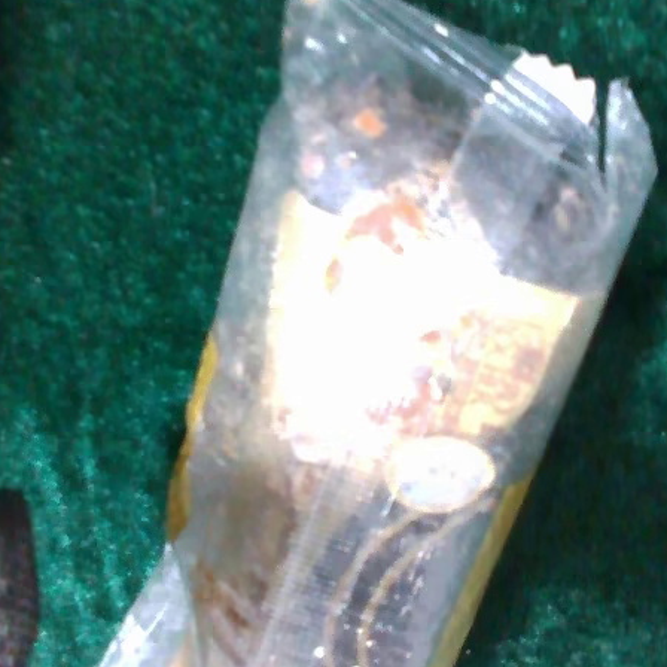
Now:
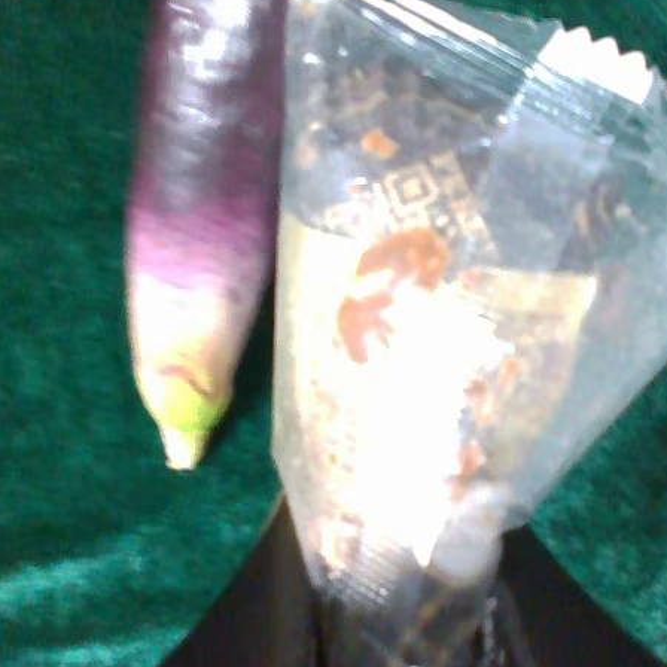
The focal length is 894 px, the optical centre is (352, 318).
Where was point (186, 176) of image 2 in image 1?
out of view
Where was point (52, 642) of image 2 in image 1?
out of view
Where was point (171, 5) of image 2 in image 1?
out of view
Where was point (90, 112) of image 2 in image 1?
out of view
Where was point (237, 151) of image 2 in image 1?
out of view
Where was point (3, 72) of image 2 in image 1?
out of view
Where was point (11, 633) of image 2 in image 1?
out of view
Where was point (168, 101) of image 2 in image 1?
out of view
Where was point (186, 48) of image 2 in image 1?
out of view
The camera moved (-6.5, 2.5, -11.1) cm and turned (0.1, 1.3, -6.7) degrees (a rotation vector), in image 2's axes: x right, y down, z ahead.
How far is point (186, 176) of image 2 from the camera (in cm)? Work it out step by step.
Same point in image 1: out of view, so can't triangulate
Depth by eye ≈ 21.0 cm
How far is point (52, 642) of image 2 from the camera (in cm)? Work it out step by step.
Same point in image 1: out of view, so can't triangulate
Depth by eye ≈ 30.8 cm
